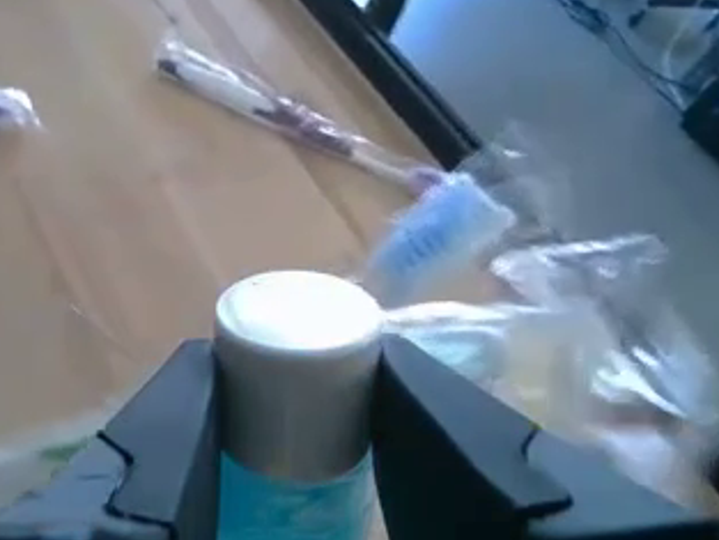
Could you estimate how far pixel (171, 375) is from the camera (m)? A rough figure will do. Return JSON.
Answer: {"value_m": 0.09}
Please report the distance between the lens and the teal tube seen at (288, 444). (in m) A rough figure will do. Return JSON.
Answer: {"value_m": 0.09}
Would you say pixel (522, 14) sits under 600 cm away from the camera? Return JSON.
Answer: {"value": true}
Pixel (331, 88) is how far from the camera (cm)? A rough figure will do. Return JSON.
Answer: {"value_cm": 47}
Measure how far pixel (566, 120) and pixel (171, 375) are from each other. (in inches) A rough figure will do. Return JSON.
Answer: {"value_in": 99}
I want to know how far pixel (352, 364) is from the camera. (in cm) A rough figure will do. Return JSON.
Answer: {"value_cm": 9}
